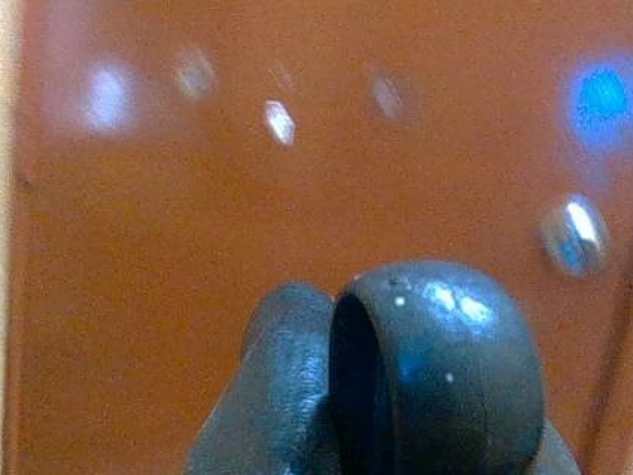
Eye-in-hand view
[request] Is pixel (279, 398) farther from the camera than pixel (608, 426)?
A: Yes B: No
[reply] B: No
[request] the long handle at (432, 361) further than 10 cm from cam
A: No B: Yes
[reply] A: No
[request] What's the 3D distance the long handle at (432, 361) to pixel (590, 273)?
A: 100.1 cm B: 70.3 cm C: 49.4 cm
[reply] C: 49.4 cm
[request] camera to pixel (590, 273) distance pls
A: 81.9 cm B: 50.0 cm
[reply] B: 50.0 cm
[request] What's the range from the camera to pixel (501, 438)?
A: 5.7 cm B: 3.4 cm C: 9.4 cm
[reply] A: 5.7 cm
